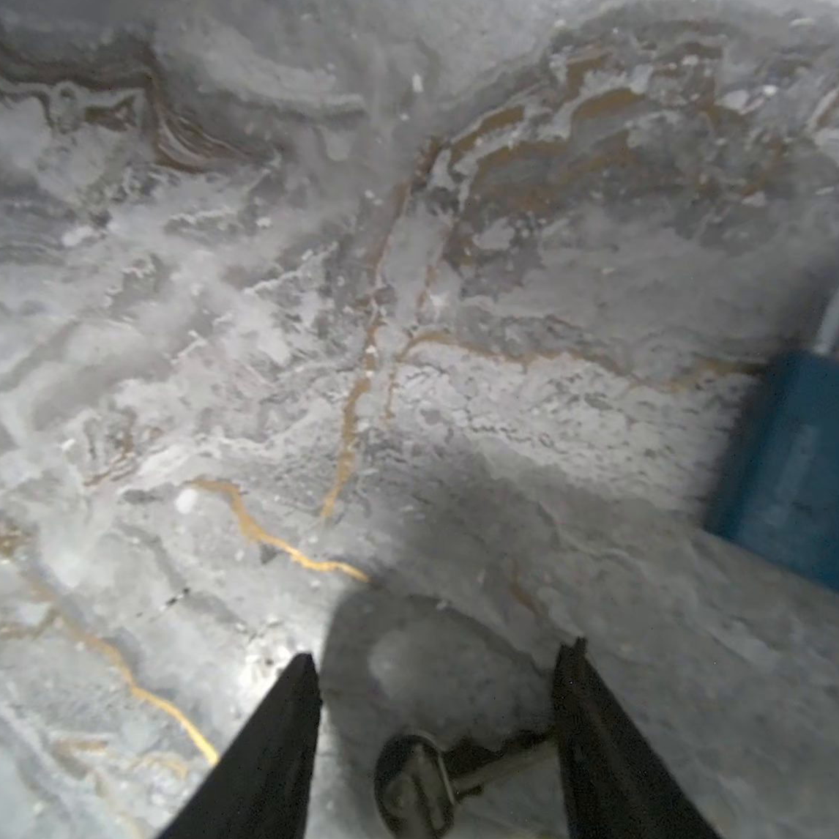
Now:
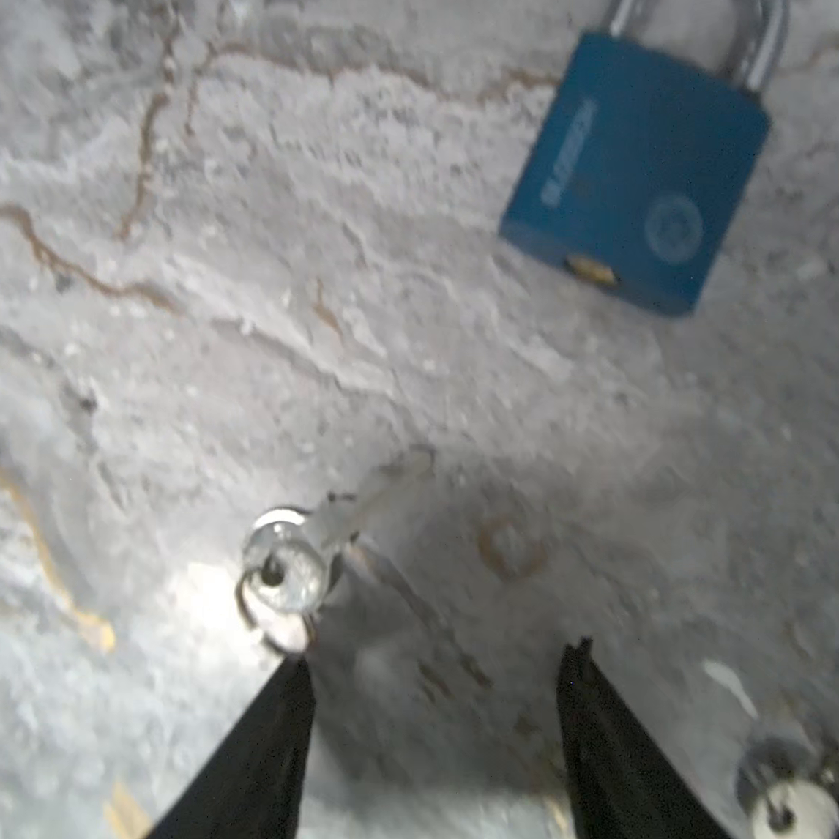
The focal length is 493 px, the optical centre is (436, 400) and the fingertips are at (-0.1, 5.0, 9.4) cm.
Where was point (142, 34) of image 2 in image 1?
[346, 324]
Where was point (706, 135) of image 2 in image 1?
out of view
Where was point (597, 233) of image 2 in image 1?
[827, 561]
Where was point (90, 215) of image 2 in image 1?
[294, 491]
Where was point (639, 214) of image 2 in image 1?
out of view
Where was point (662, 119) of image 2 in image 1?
out of view
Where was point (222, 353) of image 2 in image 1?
[418, 629]
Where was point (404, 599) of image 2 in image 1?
out of view
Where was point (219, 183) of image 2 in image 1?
[417, 463]
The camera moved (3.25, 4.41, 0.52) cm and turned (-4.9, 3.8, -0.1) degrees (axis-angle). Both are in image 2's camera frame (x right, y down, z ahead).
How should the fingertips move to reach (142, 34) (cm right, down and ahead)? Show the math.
Same point in image 1: (346, 324)
Lens distortion: small
With the camera's turn undone = (346, 324) rotated by (4.9, -3.8, 0.1) degrees = (310, 278)
Disparity in y = 278 - 34 = 244 px
Pixels from centre = 278 - 400 = -122 px
Depth = (focal length · move down - pixels from centre · move ahead) / disparity = (493 · 4.41 - (-122) · 0.52) / 244 = (2174.13 - (-63.44)) / 244 = 2237.57 / 244 = 9.2 cm
Right of the camera ≈ -5.5 cm
Down from the camera ≈ -6.4 cm
Offset = (right, down, depth) - fingertips = (-5.5, -6.4, 9.2) - (-0.1, 5.0, 9.4) = (-5.4, -11.4, -0.2) cm
Between the fingers? no
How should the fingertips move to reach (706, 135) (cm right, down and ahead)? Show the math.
Same point in image 1: out of view, so can't triangulate
Depth by eye ≈ 8.3 cm
Right of the camera ≈ 4.6 cm
Down from the camera ≈ -4.2 cm
Offset = (right, down, depth) - fingertips = (4.6, -4.2, 8.3) - (-0.1, 5.0, 9.4) = (4.7, -9.2, -1.1) cm
Between the fingers? no
